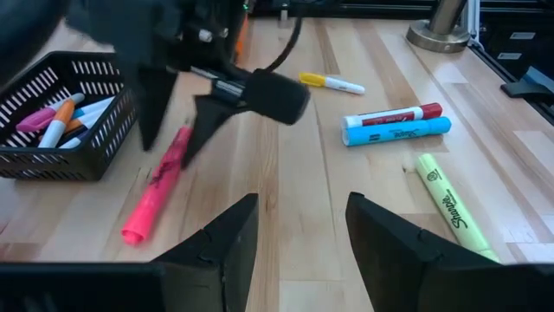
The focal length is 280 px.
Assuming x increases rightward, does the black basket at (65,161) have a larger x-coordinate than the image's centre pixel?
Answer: No.
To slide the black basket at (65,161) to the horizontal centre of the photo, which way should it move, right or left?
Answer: Right.
